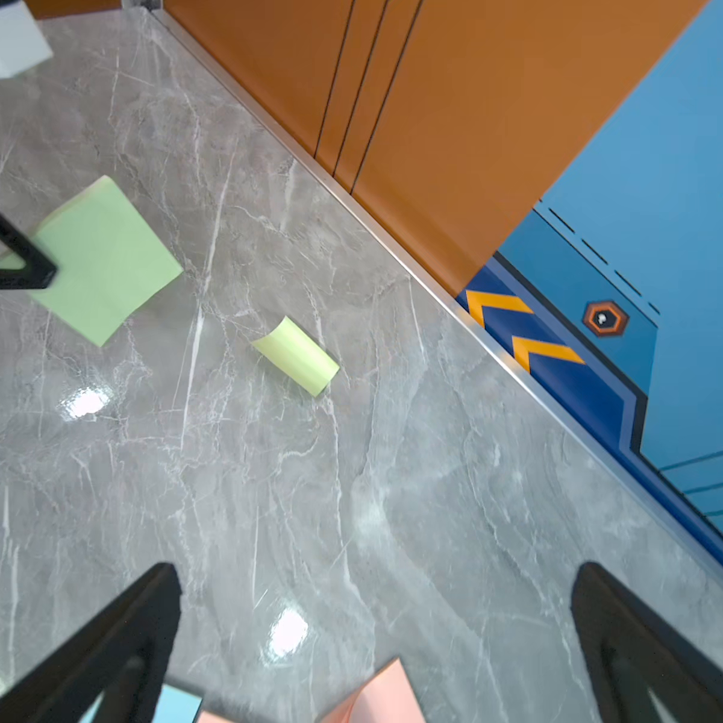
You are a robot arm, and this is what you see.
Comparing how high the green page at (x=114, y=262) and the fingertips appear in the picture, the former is higher.
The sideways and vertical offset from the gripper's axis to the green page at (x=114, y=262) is 0.167 m to the left and 0.022 m up.
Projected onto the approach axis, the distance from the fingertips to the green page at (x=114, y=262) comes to 0.187 m.
